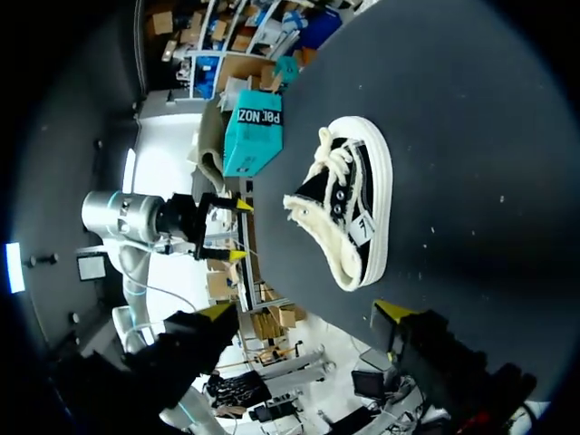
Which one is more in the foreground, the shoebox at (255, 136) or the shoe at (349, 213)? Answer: The shoe
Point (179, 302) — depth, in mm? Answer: 2644 mm
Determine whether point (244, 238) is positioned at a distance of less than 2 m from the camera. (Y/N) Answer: Y
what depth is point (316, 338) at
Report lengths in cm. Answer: 193.4 cm
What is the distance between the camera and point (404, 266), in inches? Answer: 9.0 in
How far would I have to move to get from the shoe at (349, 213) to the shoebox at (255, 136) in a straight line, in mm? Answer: 421 mm
